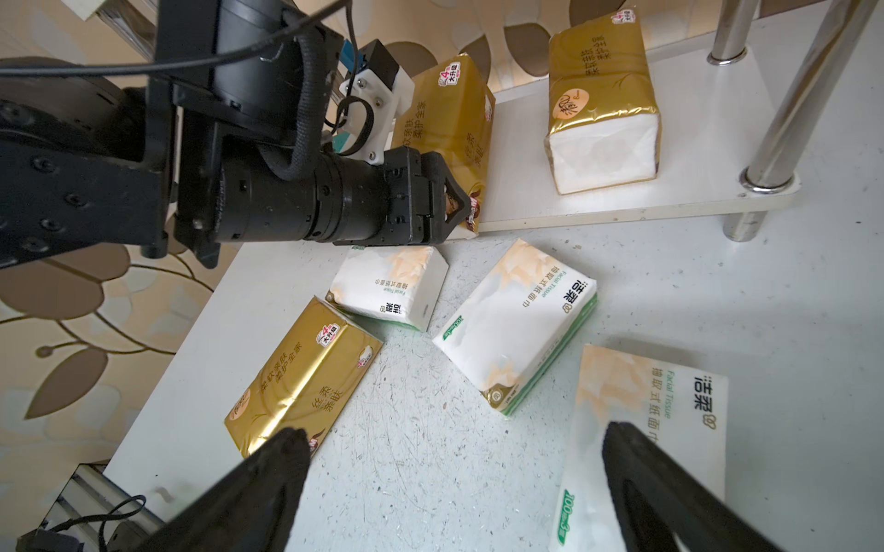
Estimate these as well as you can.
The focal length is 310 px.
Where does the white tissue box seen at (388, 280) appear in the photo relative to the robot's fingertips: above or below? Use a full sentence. The white tissue box seen at (388, 280) appears above the robot's fingertips in the photo.
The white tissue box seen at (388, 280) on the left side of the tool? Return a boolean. true
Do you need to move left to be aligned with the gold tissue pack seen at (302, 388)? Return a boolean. true
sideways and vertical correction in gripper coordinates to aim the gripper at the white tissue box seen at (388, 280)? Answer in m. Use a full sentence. The alignment correction needed for the white tissue box seen at (388, 280) in the tool frame is 0.074 m to the left and 0.087 m down.
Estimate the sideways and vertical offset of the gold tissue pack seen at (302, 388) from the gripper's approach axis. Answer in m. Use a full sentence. The sideways and vertical offset from the gripper's axis to the gold tissue pack seen at (302, 388) is 0.155 m to the left and 0.159 m down.
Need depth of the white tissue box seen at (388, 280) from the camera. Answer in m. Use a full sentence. Measured from the camera, the white tissue box seen at (388, 280) is 0.368 m away.
